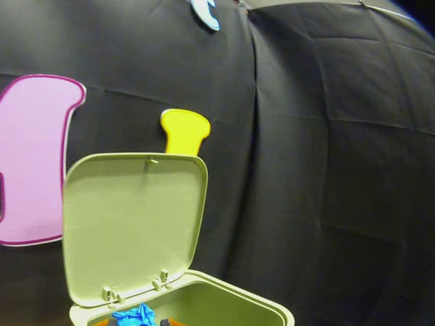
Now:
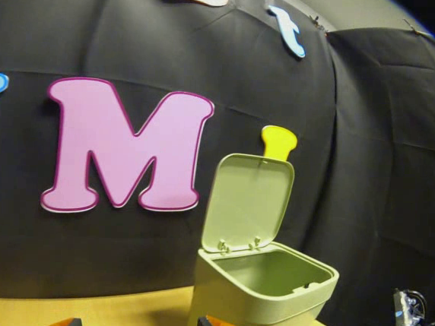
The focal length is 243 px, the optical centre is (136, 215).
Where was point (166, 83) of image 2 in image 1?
[15, 66]
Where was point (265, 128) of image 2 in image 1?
[164, 113]
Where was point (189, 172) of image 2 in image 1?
[55, 186]
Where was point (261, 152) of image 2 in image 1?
[161, 146]
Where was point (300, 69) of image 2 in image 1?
[213, 42]
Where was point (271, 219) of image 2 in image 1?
[182, 240]
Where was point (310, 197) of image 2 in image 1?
[233, 191]
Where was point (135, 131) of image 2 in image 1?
out of view
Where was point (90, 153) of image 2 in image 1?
out of view
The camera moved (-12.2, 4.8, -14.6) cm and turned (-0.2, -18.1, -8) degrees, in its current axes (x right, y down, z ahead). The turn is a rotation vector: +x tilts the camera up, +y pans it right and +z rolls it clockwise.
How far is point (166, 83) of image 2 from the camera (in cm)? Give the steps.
In image 1: (15, 66)
Lens distortion: too large to triangulate
Depth by eye ≈ 45.5 cm
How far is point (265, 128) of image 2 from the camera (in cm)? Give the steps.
In image 1: (164, 113)
Lens distortion: too large to triangulate
Depth by eye ≈ 57.4 cm
